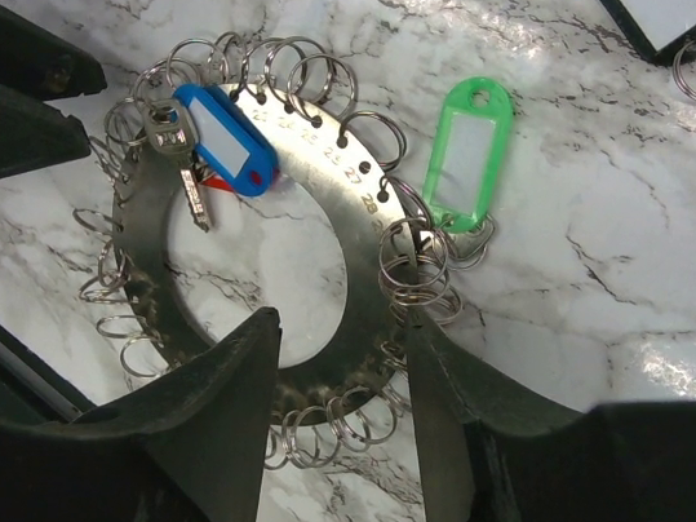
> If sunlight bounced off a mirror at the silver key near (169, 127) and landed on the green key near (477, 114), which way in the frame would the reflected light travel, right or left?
Right.
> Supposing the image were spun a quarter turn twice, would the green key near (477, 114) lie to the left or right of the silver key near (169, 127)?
Left.
